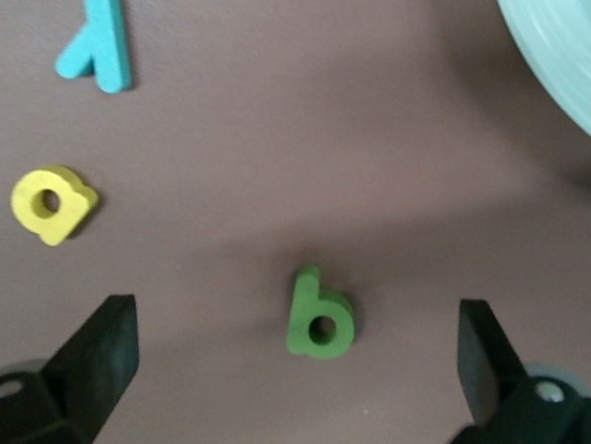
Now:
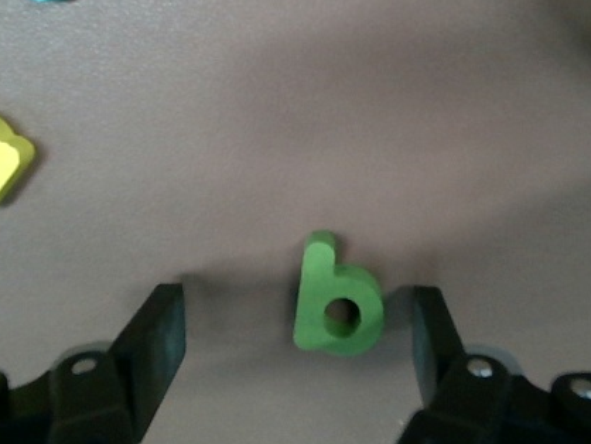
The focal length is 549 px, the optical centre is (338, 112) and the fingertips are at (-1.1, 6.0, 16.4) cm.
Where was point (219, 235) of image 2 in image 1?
[231, 264]
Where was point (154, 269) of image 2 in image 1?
[182, 288]
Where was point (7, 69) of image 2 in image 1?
[83, 140]
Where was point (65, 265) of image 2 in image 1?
[115, 283]
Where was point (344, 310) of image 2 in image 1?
[324, 324]
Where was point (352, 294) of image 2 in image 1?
[331, 313]
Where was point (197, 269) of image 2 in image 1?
[212, 286]
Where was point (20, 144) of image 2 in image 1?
[88, 193]
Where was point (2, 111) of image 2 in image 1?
[76, 168]
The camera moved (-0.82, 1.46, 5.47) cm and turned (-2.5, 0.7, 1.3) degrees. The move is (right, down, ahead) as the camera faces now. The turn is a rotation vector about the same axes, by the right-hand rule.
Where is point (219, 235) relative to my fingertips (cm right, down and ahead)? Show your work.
Same point in image 1: (231, 264)
Lens distortion: small
With the camera's turn undone = (231, 264) rotated by (2.5, -0.7, -1.3) degrees = (228, 241)
Shift in x = 228 - 219 = 9 px, too small to triangulate
Depth by eye ≈ 15.3 cm
Right of the camera = (x - centre x) × depth / focal length = (219 - 338) × 15.3 / 549 = -3.3 cm
Down from the camera = (y - centre y) × depth / focal length = (235 - 112) × 15.3 / 549 = 3.4 cm
From the fingertips = (right, down, depth) - fingertips = (-3.3, 3.4, 15.3) - (-1.1, 6.0, 16.4) = (-2.2, -2.6, -1.1) cm
If I closed now, would that point be between the fingertips? no
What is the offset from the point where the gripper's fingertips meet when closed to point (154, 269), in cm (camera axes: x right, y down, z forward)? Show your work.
Same point in image 1: (182, 288)
Lens distortion: small
With the camera's turn undone = (182, 288) rotated by (2.5, -0.7, -1.3) degrees = (181, 266)
Shift in x = 181 - 154 = 27 px
Pixels from centre = 181 - 338 = -157 px
Depth = (focal length × move right - pixels from centre × move ahead) / shift = (549 × (-0.82) - (-157) × 5.47) / 27 = (-450.18 - (-858.79)) / 27 = 408.61 / 27 = 15.1 cm
Right of the camera = (x - centre x) × depth / focal length = (154 - 338) × 15.1 / 549 = -5.1 cm
Down from the camera = (y - centre y) × depth / focal length = (269 - 112) × 15.1 / 549 = 4.3 cm
From the fingertips = (right, down, depth) - fingertips = (-5.1, 4.3, 15.1) - (-1.1, 6.0, 16.4) = (-4.0, -1.7, -1.3) cm
If I closed now, would that point be between the fingertips? no
